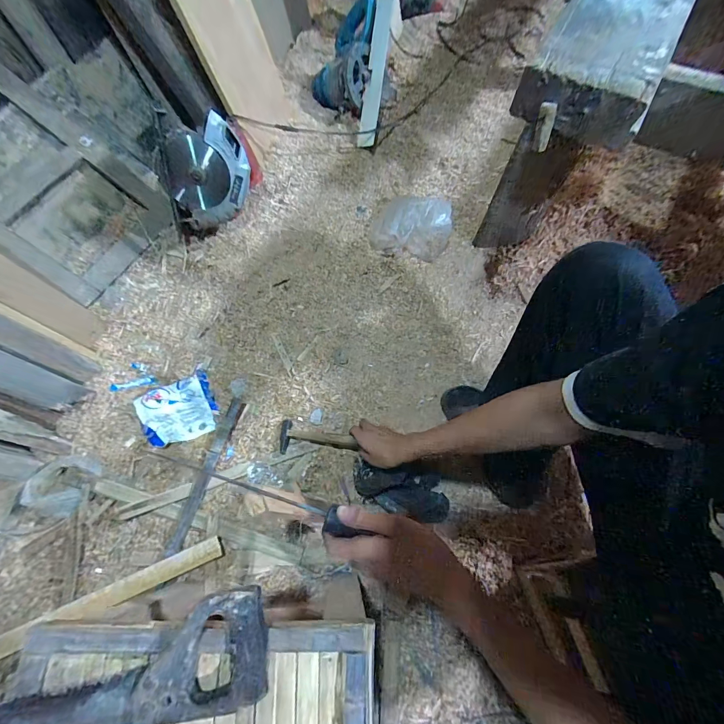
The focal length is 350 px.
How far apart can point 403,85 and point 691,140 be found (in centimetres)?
96.4

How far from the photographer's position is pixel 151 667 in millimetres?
341

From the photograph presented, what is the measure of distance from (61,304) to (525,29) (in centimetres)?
184.1

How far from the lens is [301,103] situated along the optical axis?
1.088m

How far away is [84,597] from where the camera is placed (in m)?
0.647

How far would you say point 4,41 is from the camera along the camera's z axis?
0.869m

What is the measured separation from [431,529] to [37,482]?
0.797 m

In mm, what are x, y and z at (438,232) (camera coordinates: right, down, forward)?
(199, -334, 914)

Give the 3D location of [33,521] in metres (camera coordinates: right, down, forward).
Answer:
(-0.663, 0.322, 0.713)

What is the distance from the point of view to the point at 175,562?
0.656 m

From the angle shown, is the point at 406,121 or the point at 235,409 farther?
the point at 406,121

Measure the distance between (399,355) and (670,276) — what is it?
0.631 metres

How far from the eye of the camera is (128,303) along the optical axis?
2.928 ft

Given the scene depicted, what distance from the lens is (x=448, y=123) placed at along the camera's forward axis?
1.166 metres

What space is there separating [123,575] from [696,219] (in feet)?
4.543

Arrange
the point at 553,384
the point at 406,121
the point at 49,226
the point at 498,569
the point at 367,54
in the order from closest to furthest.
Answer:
1. the point at 553,384
2. the point at 498,569
3. the point at 49,226
4. the point at 367,54
5. the point at 406,121

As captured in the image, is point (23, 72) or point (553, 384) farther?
point (23, 72)

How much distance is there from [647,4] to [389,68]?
3.121 ft

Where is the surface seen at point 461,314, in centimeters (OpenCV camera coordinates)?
(24.4, -11.6, 86.6)

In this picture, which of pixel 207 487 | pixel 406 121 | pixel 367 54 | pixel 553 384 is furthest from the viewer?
pixel 406 121

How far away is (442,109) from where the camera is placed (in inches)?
46.39

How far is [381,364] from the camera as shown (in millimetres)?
820

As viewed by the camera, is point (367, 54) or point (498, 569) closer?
point (498, 569)
